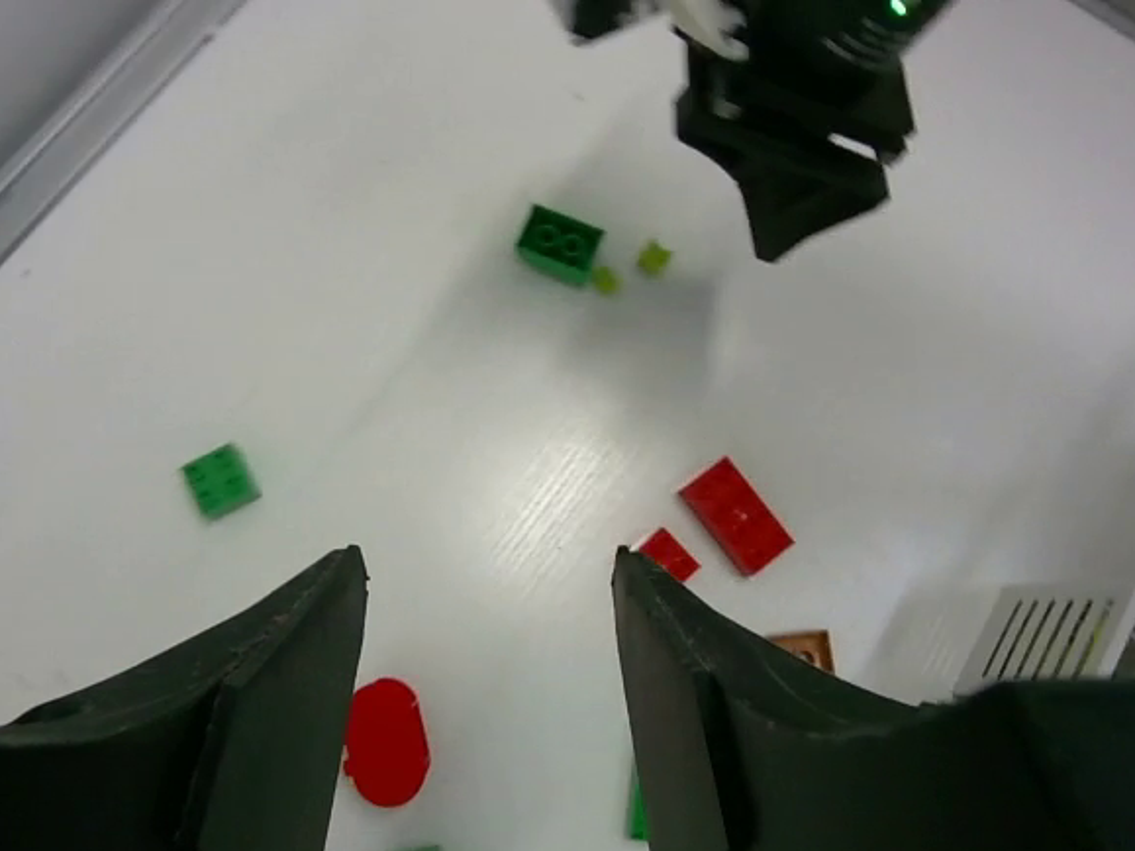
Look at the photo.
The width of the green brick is 3.5cm.
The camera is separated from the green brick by 43.0cm.
